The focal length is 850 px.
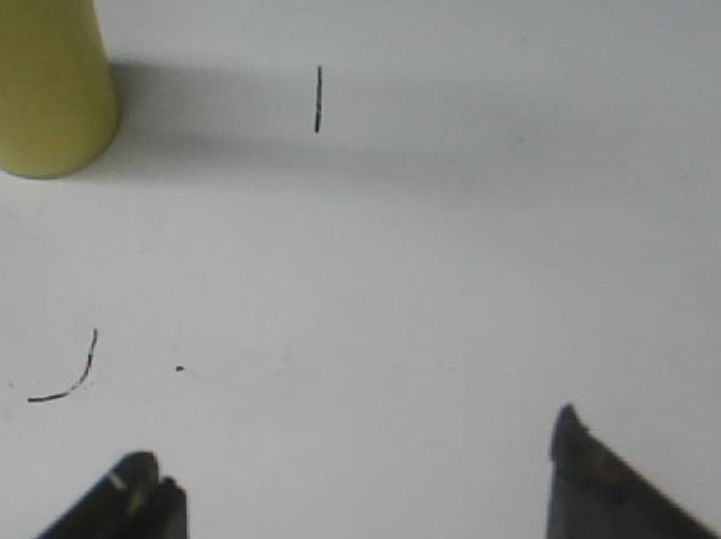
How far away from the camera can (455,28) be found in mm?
431

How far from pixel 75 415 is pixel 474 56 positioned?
252mm

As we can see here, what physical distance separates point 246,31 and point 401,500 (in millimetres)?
234

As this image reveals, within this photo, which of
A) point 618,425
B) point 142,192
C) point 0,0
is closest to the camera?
point 0,0

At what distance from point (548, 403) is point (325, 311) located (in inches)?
3.85

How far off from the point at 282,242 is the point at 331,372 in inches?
2.44

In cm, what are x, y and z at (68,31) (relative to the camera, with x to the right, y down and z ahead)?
(-10.5, -8.5, 30.5)

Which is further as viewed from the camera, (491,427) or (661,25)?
(661,25)

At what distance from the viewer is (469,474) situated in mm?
329

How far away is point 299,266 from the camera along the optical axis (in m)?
0.36

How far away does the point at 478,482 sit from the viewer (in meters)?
0.33

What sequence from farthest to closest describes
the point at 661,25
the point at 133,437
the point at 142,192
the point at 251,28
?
the point at 661,25, the point at 251,28, the point at 142,192, the point at 133,437

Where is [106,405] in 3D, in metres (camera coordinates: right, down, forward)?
(-0.097, 0.052, 0.325)

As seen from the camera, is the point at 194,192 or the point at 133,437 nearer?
the point at 133,437

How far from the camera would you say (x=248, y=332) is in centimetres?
34.5

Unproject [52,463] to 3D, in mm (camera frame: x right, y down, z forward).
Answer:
(-113, 72, 313)

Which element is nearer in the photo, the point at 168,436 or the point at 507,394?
the point at 168,436

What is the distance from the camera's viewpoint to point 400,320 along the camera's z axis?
1.166 ft

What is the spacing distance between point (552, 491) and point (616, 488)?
0.057 feet

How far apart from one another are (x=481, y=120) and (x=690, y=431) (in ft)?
0.55

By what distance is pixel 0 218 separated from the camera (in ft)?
1.16

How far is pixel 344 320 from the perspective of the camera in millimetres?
353

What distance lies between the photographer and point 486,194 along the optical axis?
0.39 metres
